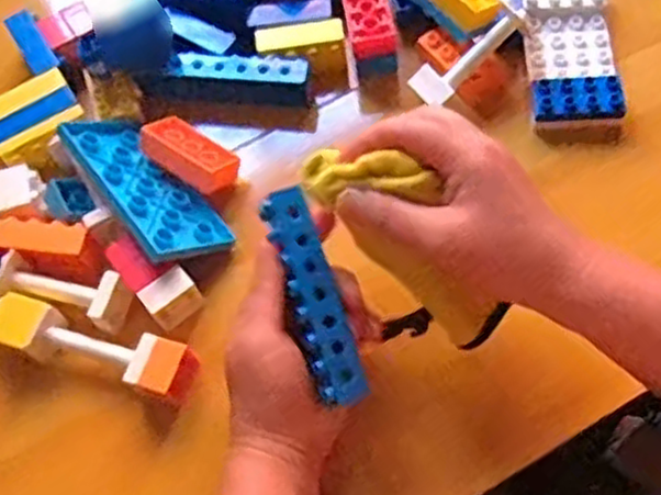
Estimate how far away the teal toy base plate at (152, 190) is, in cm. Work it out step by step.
Endpoints: (80, 121), (200, 256)
Physical size: about 12.2 cm
Size in the image = sqrt((200 - 80)^2 + (256 - 121)^2) = 181 px
Focal length: about 800 px
Distance = focal length * physical size / size in the image = 800 * 12.2 / 181 = 53.9 cm
